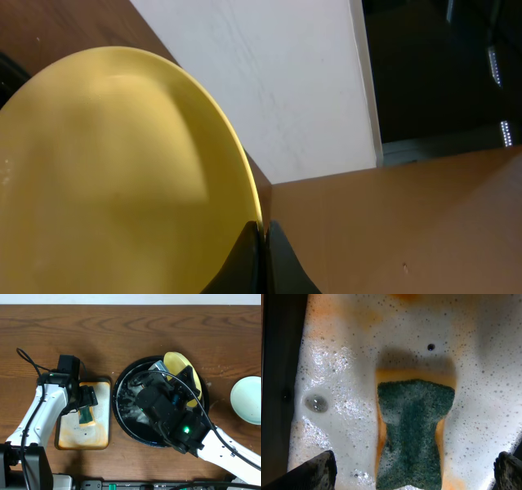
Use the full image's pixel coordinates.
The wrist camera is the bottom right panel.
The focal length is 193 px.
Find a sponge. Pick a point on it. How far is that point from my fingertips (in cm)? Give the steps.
Where the fingertips would meet: pixel (413, 462), depth ≈ 9.5 cm
Sponge: pixel (413, 434), depth ≈ 13.3 cm
Forward = object depth - fingertip depth = 13.3 - 9.5 = 3.8 cm
Right of the fingertips ≈ -0.1 cm
Down from the fingertips ≈ -0.6 cm
Straight-line distance = √(forward² + right² + down²) = √(3.8² + (-0.1)² + (-0.6)²) = 3.8 cm
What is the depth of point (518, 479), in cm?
7.6
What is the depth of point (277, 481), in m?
0.063
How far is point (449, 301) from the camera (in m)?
0.123
